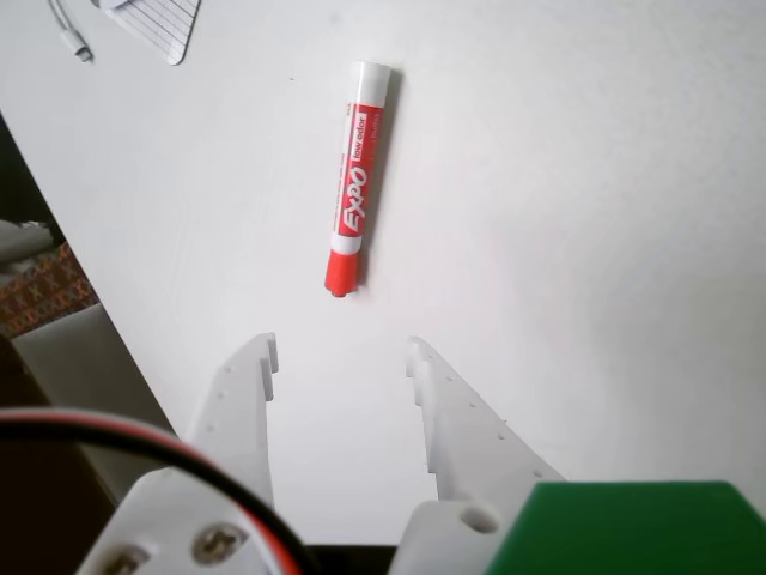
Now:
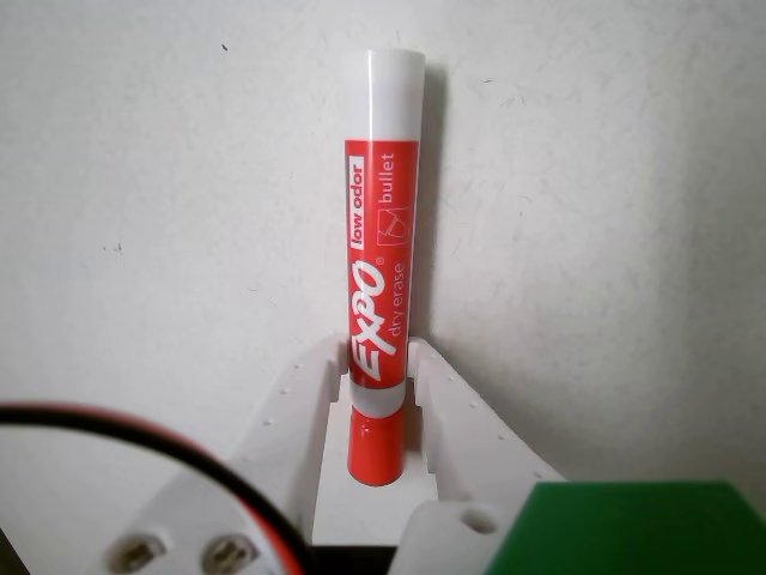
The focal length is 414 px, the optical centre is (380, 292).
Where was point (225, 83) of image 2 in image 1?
[303, 93]
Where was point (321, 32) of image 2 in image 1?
[344, 58]
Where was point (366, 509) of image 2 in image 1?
[408, 332]
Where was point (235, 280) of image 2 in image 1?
[318, 200]
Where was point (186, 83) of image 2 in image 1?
[284, 97]
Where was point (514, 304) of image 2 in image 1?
[460, 178]
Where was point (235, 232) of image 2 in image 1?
[315, 172]
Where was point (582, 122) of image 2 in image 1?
[470, 73]
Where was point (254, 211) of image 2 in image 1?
[324, 157]
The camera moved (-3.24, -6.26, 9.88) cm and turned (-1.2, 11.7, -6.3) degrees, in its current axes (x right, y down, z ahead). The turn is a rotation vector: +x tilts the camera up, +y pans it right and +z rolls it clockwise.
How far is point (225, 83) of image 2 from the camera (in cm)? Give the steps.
Same point in image 1: (303, 93)
Lens distortion: small
Corrected for the turn = (303, 93) rotated by (1.2, -11.7, 6.3) degrees = (235, 58)
Shift in y = 58 - 83 = -25 px
Pixels from centre = 58 - 292 = -234 px
Depth = (focal length * move down - pixels from centre * move ahead) / shift = (414 * (-6.26) - (-234) * 9.88) / (-25) = (-2591.64 - (-2311.92)) / (-25) = -279.72 / (-25) = 11.2 cm
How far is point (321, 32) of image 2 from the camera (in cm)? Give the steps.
Same point in image 1: (344, 58)
Lens distortion: small
Corrected for the turn = (344, 58) rotated by (1.2, -11.7, 6.3) degrees = (283, 31)
Shift in x = 283 - 321 = -38 px
Pixels from centre = 283 - 380 = -97 px
Depth = (focal length * move right - pixels from centre * move ahead) / shift = (414 * (-3.24) - (-97) * 9.88) / (-38) = (-1341.36 - (-958.36)) / (-38) = -383 / (-38) = 10.1 cm
